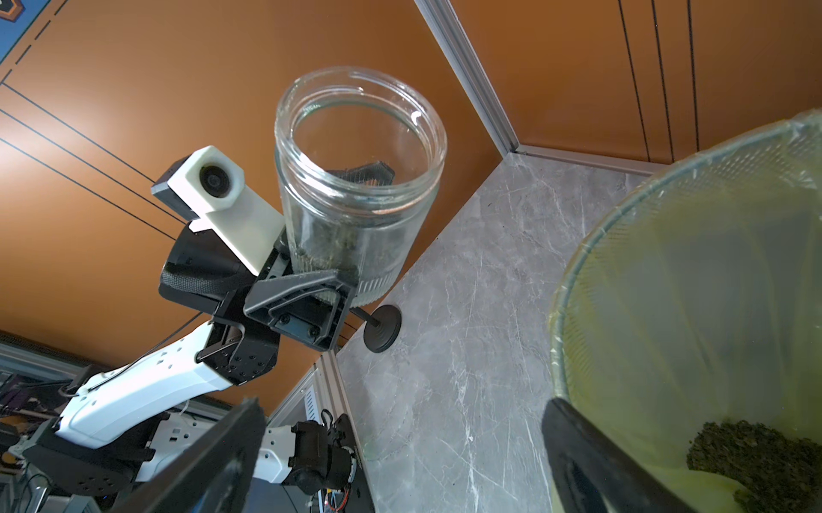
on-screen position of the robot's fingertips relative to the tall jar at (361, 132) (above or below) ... Below.
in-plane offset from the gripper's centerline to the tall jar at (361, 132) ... 2.1 cm left and 7.3 cm up.
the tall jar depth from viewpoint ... 14.0 cm.
